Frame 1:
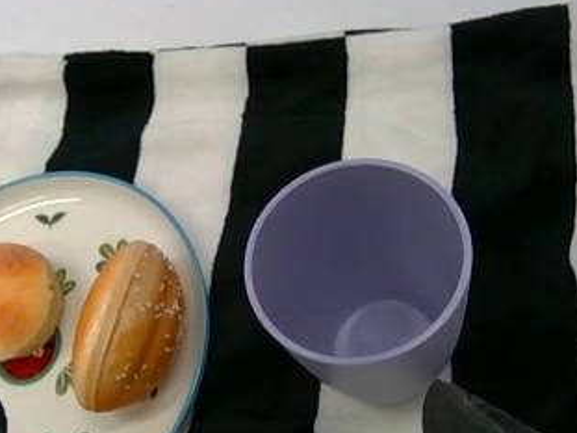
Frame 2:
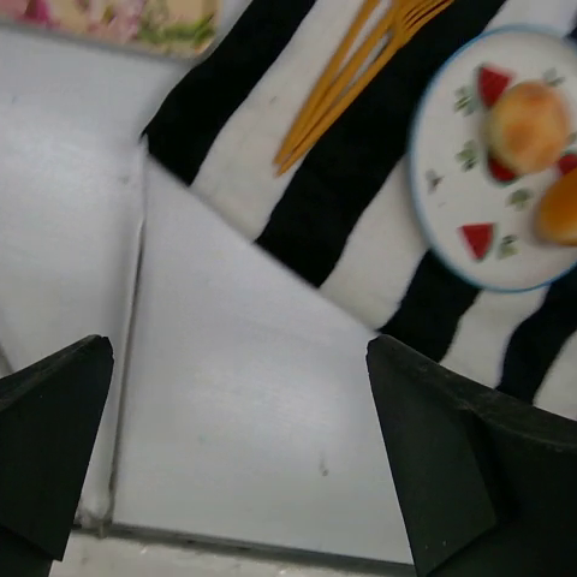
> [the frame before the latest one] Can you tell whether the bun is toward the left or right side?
left
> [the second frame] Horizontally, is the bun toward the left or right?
right
